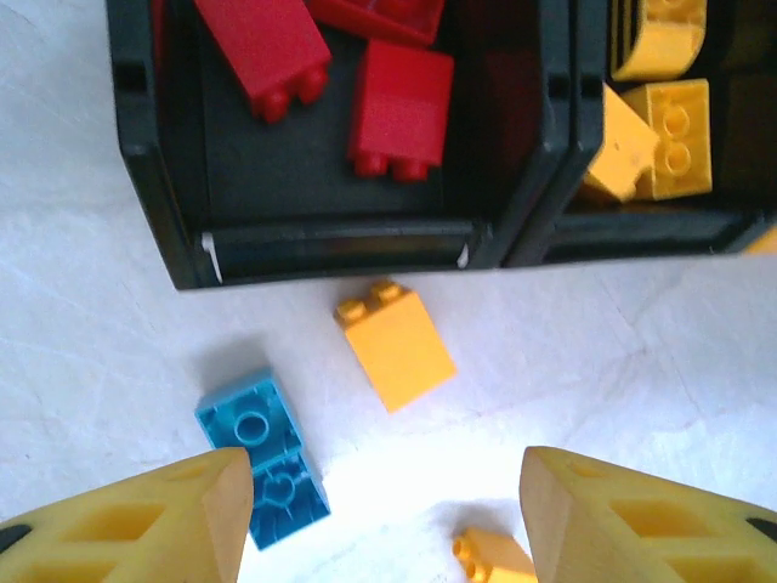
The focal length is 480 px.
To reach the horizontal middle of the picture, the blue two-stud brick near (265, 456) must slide right.
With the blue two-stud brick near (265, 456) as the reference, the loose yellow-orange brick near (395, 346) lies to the right in the picture.
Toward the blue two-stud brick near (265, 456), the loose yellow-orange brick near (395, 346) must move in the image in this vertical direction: down.
